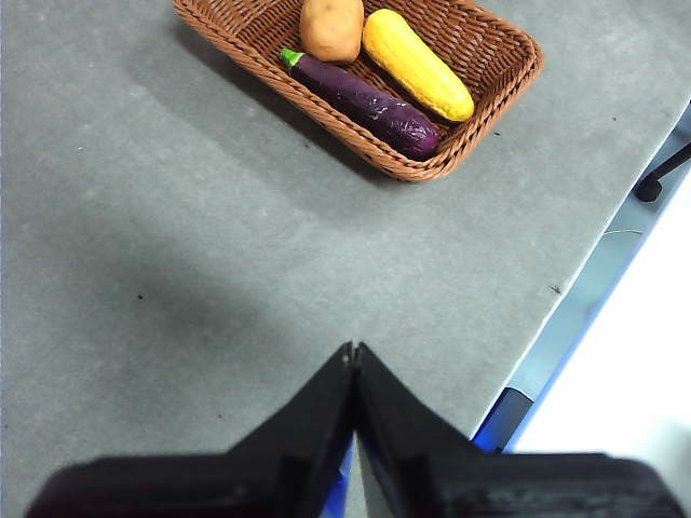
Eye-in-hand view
In this photo, of the surface at 211,83 and the surface at 161,268, the one closer to the camera is the surface at 161,268.
In this image, the surface at 516,169 is behind the surface at 414,335 by roughly 7.6 centimetres.
The depth gap between the surface at 2,390 and the farther surface at 175,232 is 6.2 centimetres.
Measured in 3D, the distance from the surface at 211,83 to the surface at 175,232 is 16.1 centimetres.
The camera depth at the surface at 238,291 is 38.2 centimetres.
The vector from the surface at 161,268 to the surface at 238,291 has a length of 6.3 centimetres.
